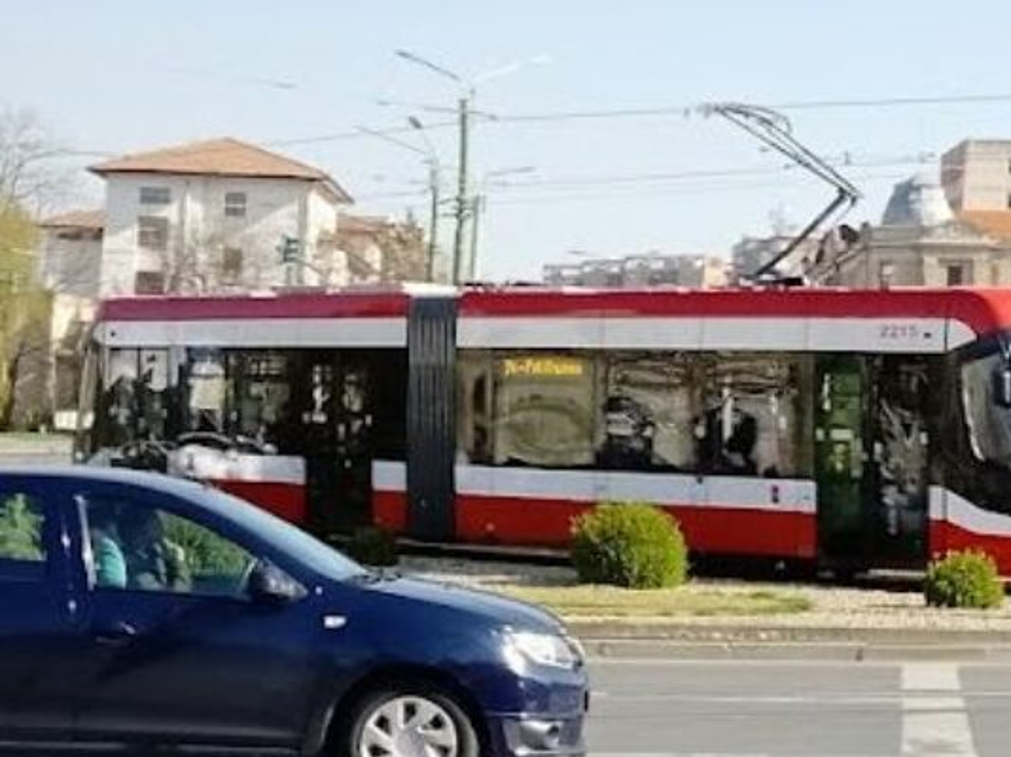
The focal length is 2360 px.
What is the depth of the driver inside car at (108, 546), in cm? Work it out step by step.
Edges: (102, 507), (113, 587)
Actual span ≈ 36.3 cm
Apparent span = √((113 − 102)² + (587 − 507)²) = 81 px
Distance = focal length × actual span ÷ apparent span = 2360 × 36.3 ÷ 81 = 1057.6 cm
